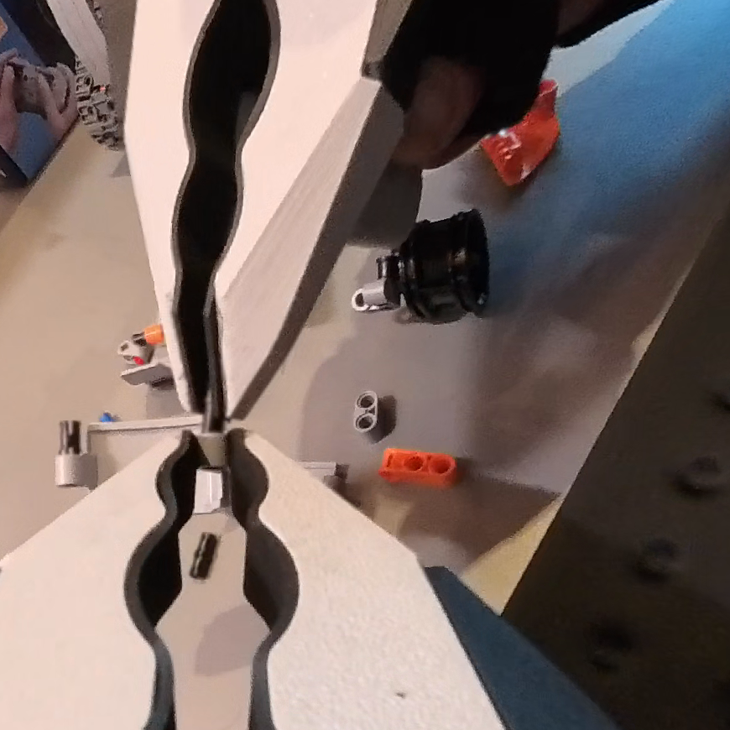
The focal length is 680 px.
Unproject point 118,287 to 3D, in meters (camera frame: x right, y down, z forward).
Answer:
(-0.125, -0.038, 0.335)

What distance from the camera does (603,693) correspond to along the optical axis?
14.0 centimetres

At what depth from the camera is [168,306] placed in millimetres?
140

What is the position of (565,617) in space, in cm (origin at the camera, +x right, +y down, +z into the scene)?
(4.3, 5.7, 15.4)

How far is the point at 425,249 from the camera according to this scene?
227 mm

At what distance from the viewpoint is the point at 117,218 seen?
0.373 meters

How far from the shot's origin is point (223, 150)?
6.00 inches

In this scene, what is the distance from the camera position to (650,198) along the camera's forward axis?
0.802ft

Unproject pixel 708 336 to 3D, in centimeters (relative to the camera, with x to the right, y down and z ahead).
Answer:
(7.7, -0.4, 18.6)

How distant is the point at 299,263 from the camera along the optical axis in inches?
5.25

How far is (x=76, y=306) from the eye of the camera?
0.340 meters

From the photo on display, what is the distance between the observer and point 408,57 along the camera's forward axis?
0.435ft
